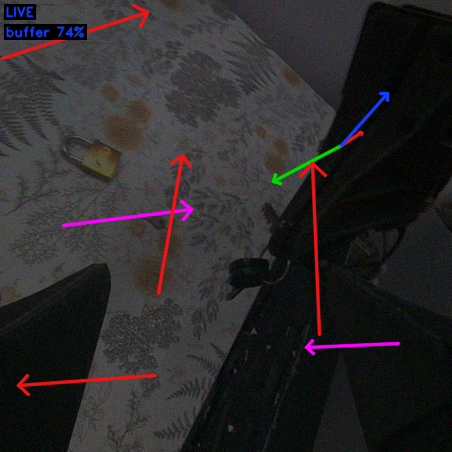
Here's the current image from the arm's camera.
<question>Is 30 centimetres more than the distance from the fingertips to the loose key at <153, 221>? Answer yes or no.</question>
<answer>Yes.</answer>
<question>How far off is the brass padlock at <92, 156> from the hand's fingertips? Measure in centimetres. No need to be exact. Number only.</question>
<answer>28</answer>
